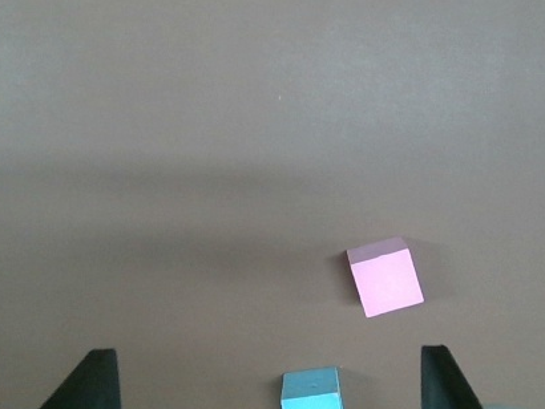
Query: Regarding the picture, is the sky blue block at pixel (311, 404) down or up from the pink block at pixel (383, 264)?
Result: down
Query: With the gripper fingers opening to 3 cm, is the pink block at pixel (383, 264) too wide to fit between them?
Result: yes
